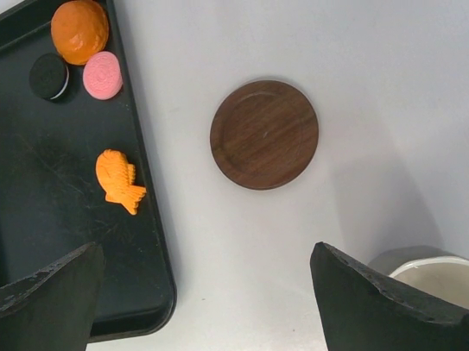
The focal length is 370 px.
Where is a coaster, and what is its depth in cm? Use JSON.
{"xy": [264, 134], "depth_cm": 30.2}
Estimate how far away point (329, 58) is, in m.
0.290
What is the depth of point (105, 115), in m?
0.360
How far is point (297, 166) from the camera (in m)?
0.293
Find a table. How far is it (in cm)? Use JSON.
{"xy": [403, 86], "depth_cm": 27.2}
